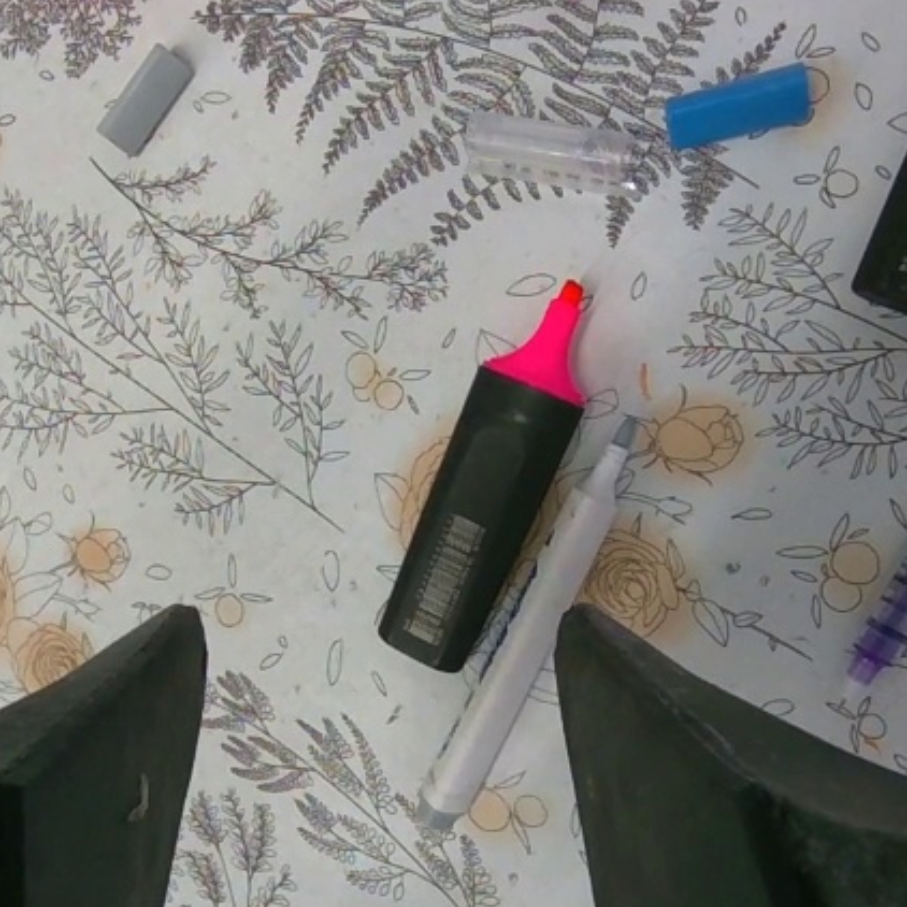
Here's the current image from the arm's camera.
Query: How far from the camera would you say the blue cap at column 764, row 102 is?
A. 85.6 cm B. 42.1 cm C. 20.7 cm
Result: C
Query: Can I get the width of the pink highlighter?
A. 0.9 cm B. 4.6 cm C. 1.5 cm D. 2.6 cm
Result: D
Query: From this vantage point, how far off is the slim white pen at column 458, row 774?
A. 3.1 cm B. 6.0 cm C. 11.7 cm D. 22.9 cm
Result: D
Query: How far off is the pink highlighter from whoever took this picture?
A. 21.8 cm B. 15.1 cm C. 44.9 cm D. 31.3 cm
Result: A
